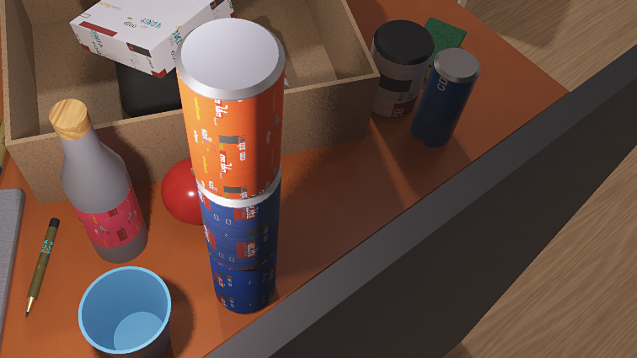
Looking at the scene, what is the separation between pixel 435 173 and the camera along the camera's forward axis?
77.4 centimetres

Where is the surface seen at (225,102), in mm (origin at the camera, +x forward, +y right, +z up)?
(353, -54, 44)

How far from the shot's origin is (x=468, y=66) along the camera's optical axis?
0.69 metres

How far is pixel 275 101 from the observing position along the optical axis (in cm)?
37.8

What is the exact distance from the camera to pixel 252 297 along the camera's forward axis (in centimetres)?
61.9

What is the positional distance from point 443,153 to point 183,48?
19.36 inches

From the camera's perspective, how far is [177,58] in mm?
363

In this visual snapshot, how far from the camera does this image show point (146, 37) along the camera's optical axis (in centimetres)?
65.1

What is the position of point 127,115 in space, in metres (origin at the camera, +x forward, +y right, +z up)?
(0.779, -0.243, 0.081)

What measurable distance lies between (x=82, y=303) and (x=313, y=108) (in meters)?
0.32

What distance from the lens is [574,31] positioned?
86.33 inches

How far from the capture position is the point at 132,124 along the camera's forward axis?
63.5 centimetres

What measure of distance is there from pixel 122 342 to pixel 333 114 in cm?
34.1

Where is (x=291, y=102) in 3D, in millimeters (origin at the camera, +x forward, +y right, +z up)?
(684, -30, 85)

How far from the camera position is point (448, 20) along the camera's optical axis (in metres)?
0.92

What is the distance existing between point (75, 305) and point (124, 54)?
276 millimetres
